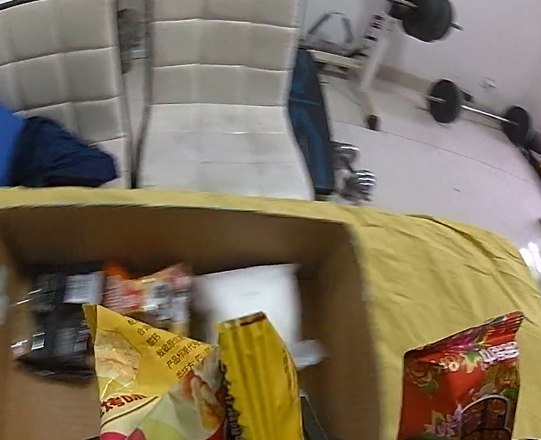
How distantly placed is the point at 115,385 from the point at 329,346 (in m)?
0.279

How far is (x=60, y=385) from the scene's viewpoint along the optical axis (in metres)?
0.285

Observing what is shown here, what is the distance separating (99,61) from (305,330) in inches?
29.25

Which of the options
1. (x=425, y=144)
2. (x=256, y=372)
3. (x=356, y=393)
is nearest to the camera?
(x=256, y=372)

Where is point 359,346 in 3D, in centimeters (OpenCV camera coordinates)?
(7.5, 9.9, 28.9)

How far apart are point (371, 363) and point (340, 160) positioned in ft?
4.491

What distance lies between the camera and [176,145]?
3.037 feet

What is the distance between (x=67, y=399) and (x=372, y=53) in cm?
207.3

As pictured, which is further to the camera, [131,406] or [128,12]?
[128,12]

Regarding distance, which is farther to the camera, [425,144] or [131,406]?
[425,144]

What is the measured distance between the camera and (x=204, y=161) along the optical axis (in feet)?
2.986

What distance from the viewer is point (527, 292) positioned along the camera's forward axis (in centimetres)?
50.9

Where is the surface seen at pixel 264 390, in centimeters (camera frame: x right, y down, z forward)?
(-0.1, 3.4, 7.1)

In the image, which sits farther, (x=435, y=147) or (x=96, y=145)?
(x=435, y=147)

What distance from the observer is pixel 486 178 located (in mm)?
1982

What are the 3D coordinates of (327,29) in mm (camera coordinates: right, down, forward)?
(352, -1091, 1926)

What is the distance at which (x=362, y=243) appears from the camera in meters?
0.469

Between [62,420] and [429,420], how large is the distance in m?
0.307

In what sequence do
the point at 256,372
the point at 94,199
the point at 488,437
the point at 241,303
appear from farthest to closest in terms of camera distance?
the point at 94,199 > the point at 241,303 > the point at 488,437 > the point at 256,372

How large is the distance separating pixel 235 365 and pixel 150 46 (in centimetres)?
99.2

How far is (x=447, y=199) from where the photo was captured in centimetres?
174.0

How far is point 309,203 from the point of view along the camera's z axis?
0.492 m

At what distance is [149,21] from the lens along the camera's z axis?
830 mm
